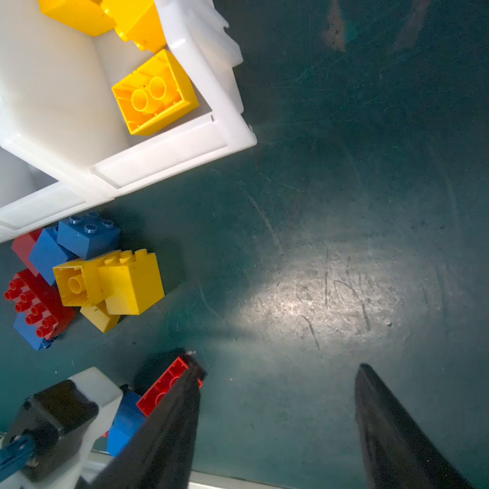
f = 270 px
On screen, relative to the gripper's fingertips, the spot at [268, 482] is lower.
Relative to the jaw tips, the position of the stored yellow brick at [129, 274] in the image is higher.
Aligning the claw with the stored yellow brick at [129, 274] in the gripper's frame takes 0.106 m left and 0.035 m down.
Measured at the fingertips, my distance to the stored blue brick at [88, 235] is 0.197 m.
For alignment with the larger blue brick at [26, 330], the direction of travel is left.
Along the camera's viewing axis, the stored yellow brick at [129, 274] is 0.211 m out.
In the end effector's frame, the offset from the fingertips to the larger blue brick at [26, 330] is 0.255 m left, 0.131 m down and 0.156 m forward.
